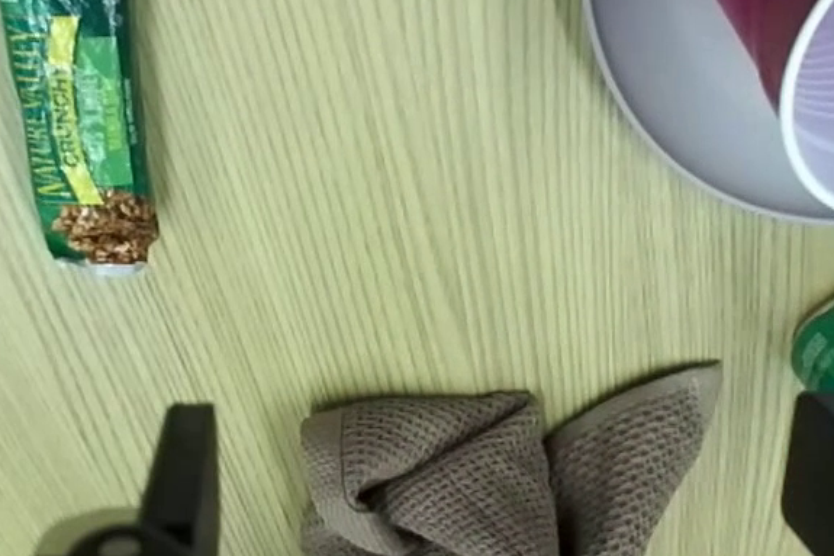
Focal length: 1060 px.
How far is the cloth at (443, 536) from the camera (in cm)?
47.4
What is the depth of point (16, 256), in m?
0.406
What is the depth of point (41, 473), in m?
0.475
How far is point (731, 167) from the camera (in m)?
0.401
